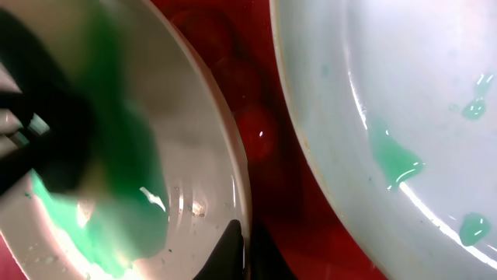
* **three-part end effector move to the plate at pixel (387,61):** Right by 3.9cm, up by 6.2cm and forward by 0.0cm.
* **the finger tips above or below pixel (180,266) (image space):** Above.
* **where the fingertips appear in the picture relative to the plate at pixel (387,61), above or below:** Below.
